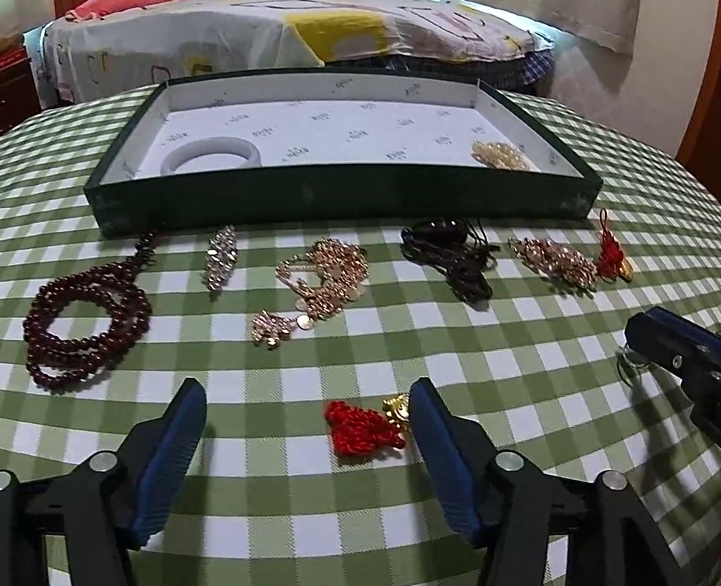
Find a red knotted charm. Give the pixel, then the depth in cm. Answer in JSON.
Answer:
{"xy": [362, 424], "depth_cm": 12.4}

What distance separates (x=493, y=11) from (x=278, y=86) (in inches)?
63.21

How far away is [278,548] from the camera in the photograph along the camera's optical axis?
0.322 ft

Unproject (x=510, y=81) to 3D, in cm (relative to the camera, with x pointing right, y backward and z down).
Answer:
(55.6, -114.4, -73.6)

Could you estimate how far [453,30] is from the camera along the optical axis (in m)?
0.852

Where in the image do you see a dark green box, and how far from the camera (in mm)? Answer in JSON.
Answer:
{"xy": [340, 195], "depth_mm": 198}

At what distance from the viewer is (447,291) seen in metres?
0.183

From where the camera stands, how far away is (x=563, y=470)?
0.124 metres

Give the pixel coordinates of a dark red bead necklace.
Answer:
(83, 317)

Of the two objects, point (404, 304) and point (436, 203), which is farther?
point (436, 203)

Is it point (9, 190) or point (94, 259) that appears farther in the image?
point (9, 190)

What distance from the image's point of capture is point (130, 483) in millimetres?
64

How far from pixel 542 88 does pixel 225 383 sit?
1858mm

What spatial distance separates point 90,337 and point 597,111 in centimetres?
187.9

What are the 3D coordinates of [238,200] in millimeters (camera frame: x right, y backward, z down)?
(-62, -186, -48)

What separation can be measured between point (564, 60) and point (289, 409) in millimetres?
1835

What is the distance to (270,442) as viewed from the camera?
4.84 inches

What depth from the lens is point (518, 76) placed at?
1166 millimetres

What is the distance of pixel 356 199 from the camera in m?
0.202

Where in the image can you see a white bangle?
(212, 148)

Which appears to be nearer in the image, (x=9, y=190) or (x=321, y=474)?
(x=321, y=474)
